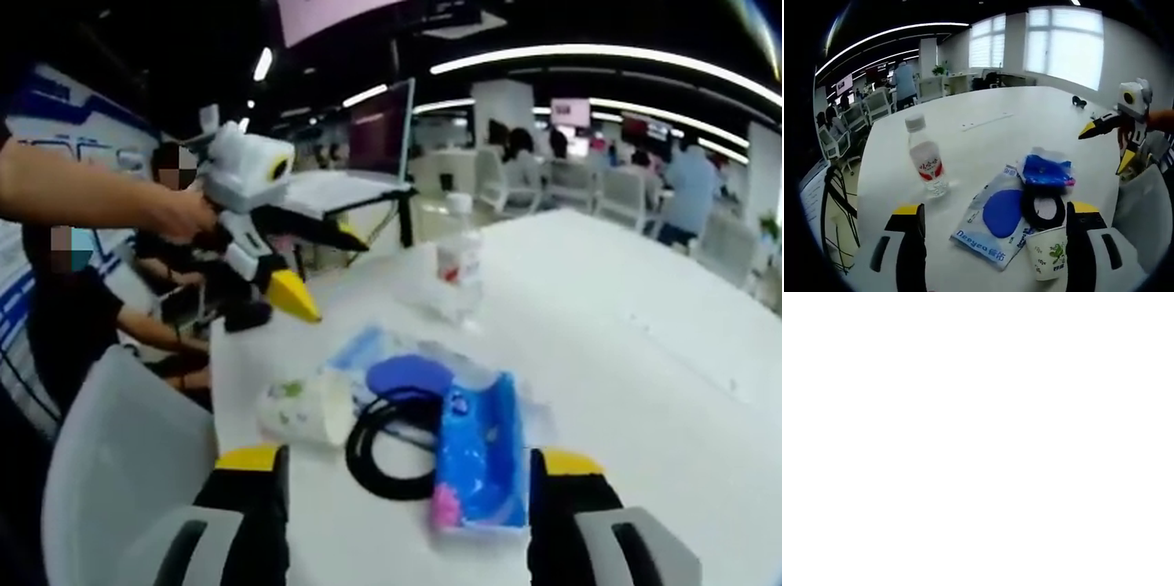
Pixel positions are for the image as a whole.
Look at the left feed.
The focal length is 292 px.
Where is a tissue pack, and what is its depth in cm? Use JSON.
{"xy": [480, 447], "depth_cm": 21.7}
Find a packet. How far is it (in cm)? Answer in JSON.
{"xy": [398, 373], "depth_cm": 33.1}
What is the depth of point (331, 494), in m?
0.22
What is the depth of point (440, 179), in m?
4.38
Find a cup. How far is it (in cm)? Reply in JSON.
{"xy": [302, 409], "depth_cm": 24.1}
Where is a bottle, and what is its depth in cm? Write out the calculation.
Position in the image: (461, 268)
Edges: (436, 259), (479, 258)
Size in pixels = √((479 - 436)² + (259 - 258)²) = 43 px
True size ≈ 5.6 cm
Depth = focal length × true size / size in pixels = 292 × 5.6 / 43 = 38.0 cm
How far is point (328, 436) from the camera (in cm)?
23.7
